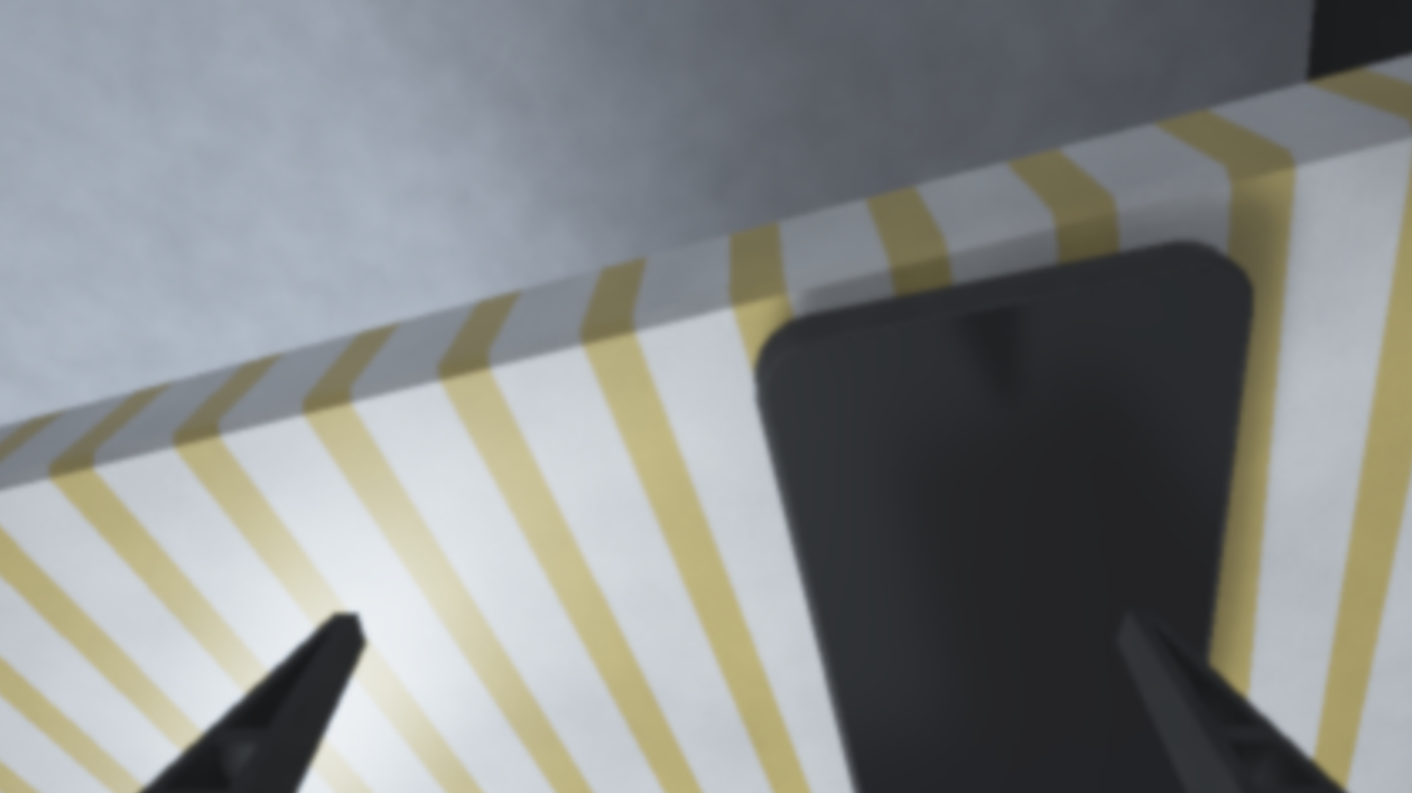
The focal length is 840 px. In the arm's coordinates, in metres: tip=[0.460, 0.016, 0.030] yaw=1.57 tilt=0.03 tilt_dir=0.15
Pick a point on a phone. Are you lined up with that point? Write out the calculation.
Phone: at (1010, 542)
Going straight down, the gripper lands at: (744, 460)
Gap right in the image ≈ 0.048 m
Gap up in the image ≈ -0.012 m
Image right, in the arm's axes = (cos(yaw), sin(yaw)) = (cos(1.57), sin(1.57)) = (0.001, 1.000)
Image up, in the arm's axes = (-sin(yaw), cos(yaw)) = (-1.000, 0.001)
Move = gap right × image right + gap up × image up = 0.048 × (0.001, 1.000) + (-0.012) × (-1.000, 0.001) = (0.012, 0.048) m
Goal = tip + move = (0.460, 0.016) + (0.012, 0.048) = (0.472, 0.064) m
Distance to move = √(0.012² + 0.048²) = 0.049 m
Lined up (within 0.02 m)? 0.049 ≥ 0.02, so no
